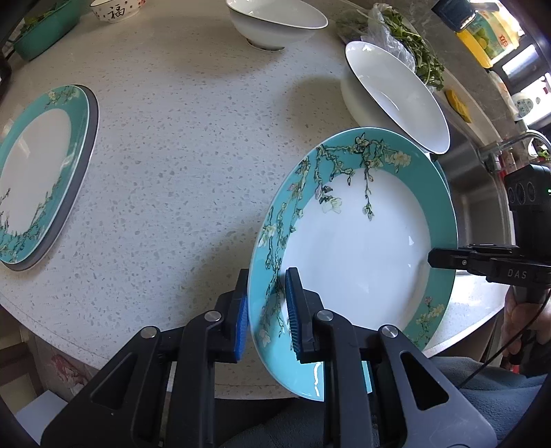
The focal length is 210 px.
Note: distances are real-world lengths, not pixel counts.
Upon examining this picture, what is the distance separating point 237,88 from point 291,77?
0.093 meters

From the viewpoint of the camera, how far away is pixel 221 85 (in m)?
0.243

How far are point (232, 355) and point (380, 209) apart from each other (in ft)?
0.480

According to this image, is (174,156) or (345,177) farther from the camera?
(174,156)

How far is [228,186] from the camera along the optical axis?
21.9 cm

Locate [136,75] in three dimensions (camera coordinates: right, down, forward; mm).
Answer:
(-200, -220, 216)

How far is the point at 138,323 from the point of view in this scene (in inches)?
6.67

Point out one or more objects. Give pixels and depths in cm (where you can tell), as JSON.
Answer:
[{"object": "matching teal plate", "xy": [38, 172]}, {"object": "speckled white stone counter", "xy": [189, 155], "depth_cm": 21.5}]

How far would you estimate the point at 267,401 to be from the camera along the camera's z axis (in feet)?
0.606

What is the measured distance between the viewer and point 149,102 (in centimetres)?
21.4

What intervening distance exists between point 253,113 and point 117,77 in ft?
0.780

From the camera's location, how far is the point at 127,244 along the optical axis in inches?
7.17

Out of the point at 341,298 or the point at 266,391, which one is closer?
the point at 341,298

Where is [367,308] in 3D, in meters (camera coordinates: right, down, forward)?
(0.080, 0.069, 0.150)

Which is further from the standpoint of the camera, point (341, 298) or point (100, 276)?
point (100, 276)

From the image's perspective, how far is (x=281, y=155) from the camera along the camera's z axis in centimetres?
24.0

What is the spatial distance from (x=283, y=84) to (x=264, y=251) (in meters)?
0.271

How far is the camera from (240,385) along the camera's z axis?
0.185 meters
